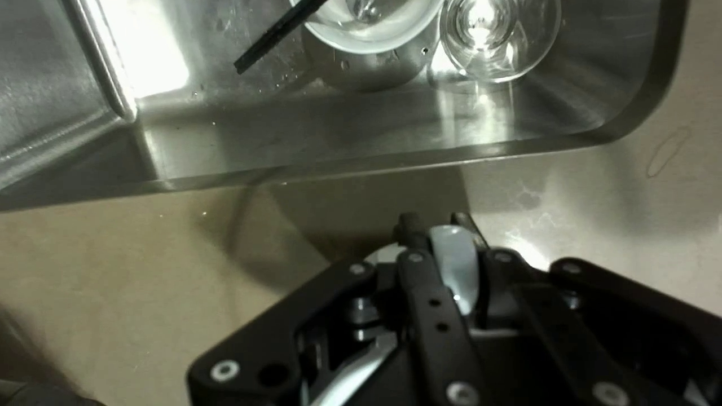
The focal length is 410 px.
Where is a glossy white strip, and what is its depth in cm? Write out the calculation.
Pixel: (458, 271)
Edge pixels: (449, 225), (468, 315)
Span in the image = √((468 - 449)² + (315 - 225)²) = 92 px
Actual span ≈ 3.2 cm
Depth = focal length · actual span / span in the image = 410 · 3.2 / 92 = 14.3 cm
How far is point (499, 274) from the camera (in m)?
0.118
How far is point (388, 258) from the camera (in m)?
0.150
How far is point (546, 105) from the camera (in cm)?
27.4
